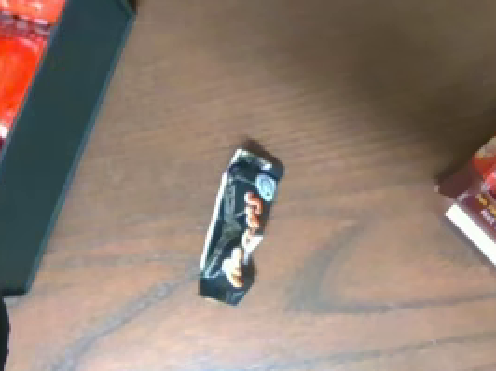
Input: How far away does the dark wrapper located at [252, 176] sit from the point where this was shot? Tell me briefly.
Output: The dark wrapper located at [252, 176] lies at roughly 33.9 cm from the camera.
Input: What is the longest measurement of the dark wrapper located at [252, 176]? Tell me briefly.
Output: In real life, the dark wrapper located at [252, 176] is about 7.9 cm long.
